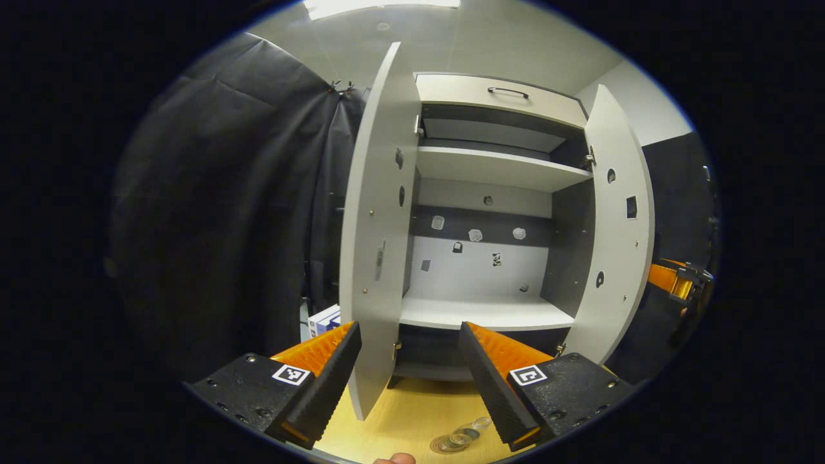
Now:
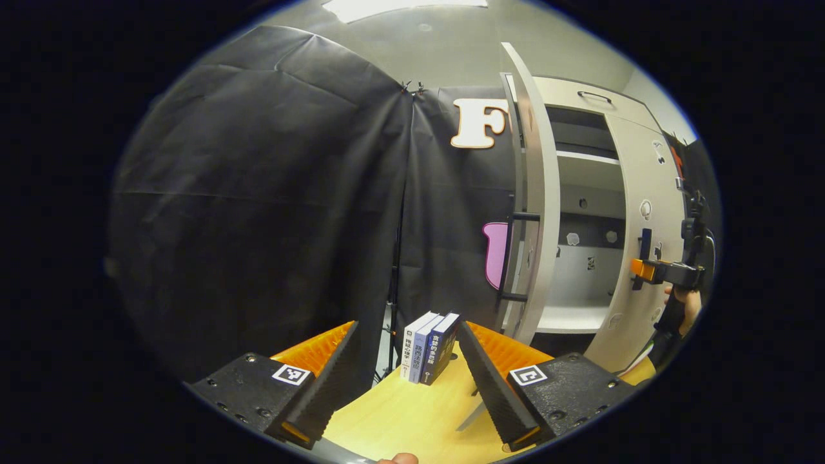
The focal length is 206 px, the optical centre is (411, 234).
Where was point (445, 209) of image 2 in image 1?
hidden
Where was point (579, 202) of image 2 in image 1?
[484, 199]
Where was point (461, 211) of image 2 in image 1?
hidden
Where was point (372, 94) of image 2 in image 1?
[293, 95]
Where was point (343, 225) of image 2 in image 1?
[251, 222]
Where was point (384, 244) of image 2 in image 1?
[293, 240]
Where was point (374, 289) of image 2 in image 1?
[288, 283]
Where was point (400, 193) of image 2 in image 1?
[310, 191]
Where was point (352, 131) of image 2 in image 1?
[267, 132]
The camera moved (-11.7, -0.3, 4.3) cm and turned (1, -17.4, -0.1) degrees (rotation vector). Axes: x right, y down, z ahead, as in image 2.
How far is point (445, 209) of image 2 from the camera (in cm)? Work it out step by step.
Match in image 1: hidden, so can't triangulate
Depth by eye ≈ 77.6 cm
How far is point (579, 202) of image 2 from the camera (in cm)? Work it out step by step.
Match in image 1: (484, 199)
Lens distortion: too large to triangulate
Depth by eye ≈ 50.8 cm
